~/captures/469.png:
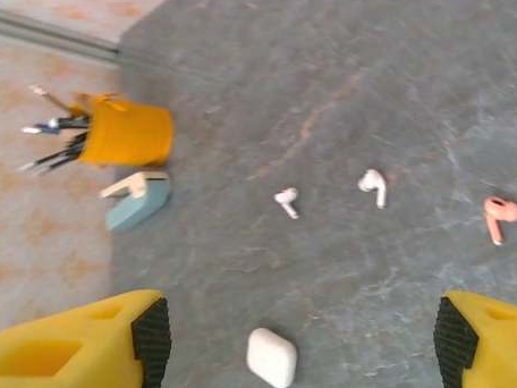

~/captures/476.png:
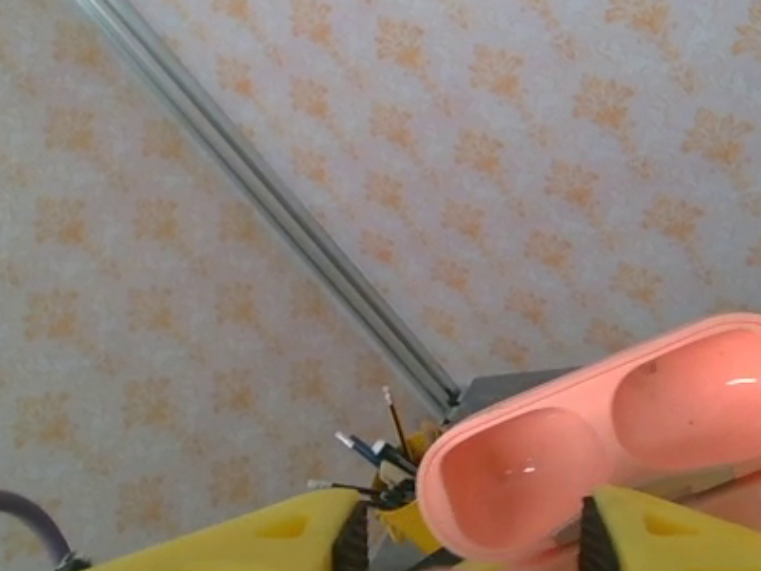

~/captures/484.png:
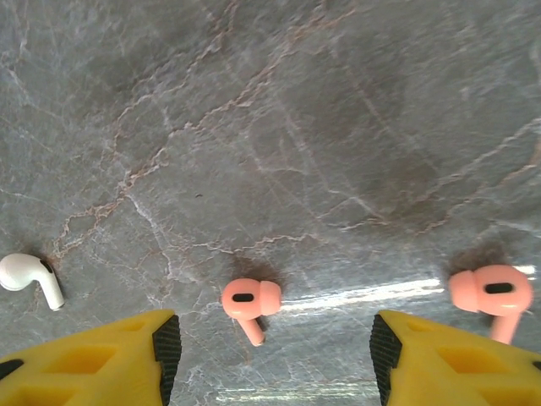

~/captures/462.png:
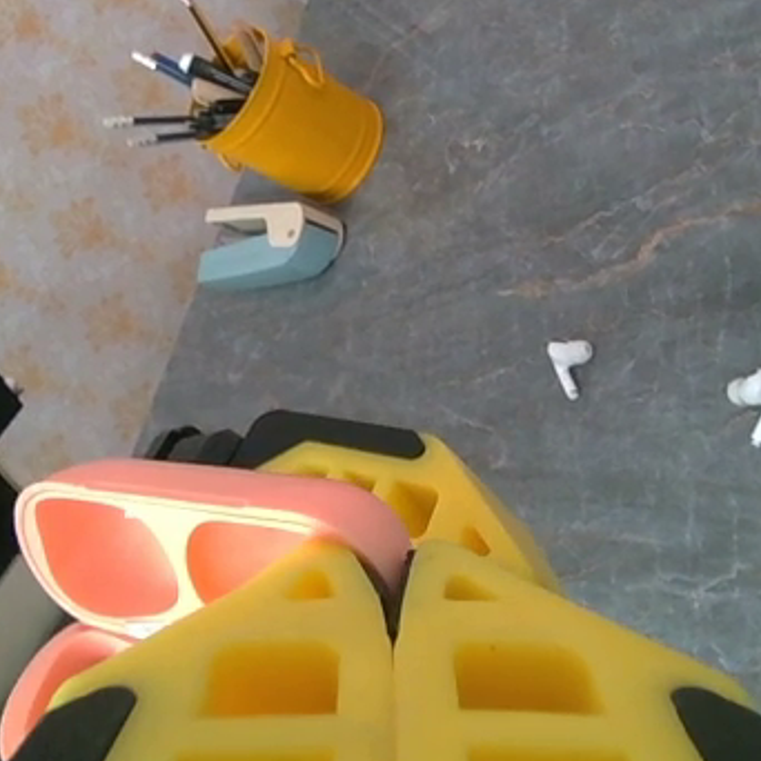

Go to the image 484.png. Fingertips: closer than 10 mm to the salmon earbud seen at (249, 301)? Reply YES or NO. NO
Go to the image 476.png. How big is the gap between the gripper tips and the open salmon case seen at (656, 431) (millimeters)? About 32 mm.
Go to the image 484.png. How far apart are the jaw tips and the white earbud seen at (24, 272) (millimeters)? My estimate: 123 mm.
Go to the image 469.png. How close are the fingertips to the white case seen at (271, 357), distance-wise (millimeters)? The gap is 372 mm.
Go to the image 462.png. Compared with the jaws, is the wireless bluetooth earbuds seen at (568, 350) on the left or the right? From what I can see, right.
